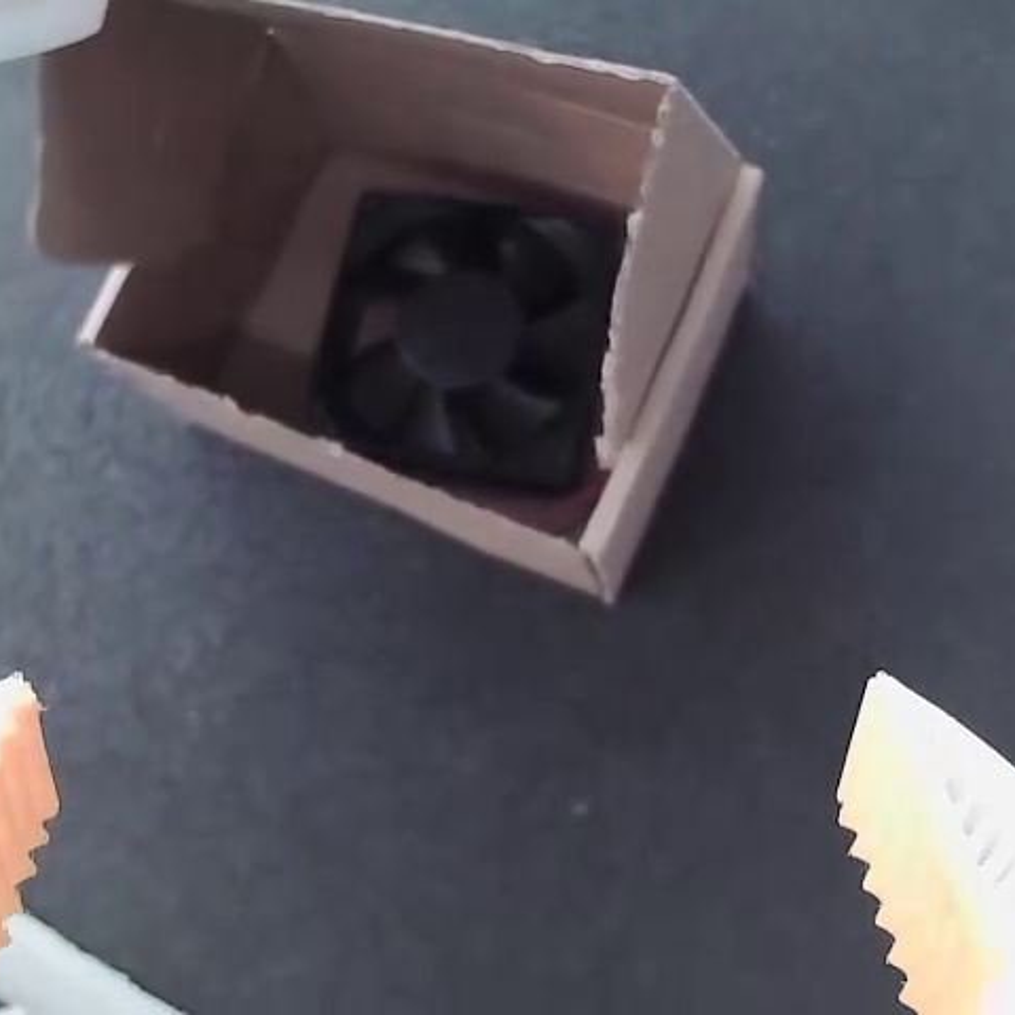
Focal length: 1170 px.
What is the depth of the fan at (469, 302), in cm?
40.8
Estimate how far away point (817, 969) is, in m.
0.349
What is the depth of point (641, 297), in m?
0.273
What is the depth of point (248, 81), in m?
0.357
